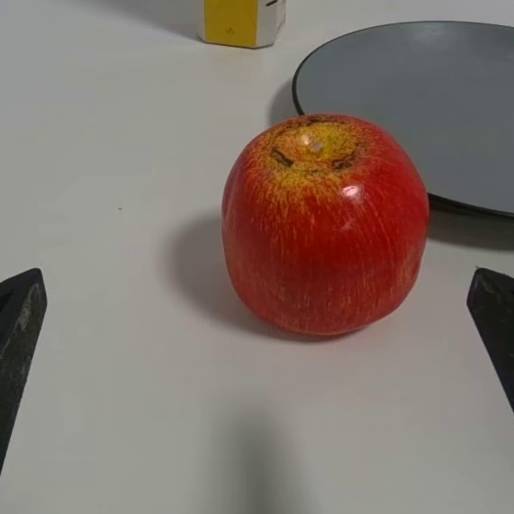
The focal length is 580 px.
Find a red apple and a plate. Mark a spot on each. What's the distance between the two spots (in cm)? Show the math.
Red apple: at (325, 222), depth ≈ 18.7 cm
Plate: at (511, 121), depth ≈ 33.5 cm
Gap in the image plane ≈ 15.9 cm
Depth gap = 33.5 - 18.7 = 14.8 cm
Total distance = sqrt(gap in the image plane^2 + depth gap^2) = sqrt(15.9^2 + 14.8^2) = 21.7 cm
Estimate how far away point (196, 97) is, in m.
0.370
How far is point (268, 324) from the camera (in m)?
0.234
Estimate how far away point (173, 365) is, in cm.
22.1
